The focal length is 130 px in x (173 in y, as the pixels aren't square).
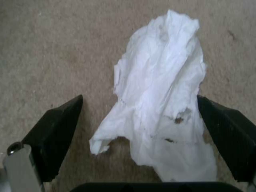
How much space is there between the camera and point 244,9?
0.157 meters

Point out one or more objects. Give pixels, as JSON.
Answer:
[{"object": "tissue", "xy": [160, 88]}]

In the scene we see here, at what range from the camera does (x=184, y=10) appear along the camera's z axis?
0.153 m
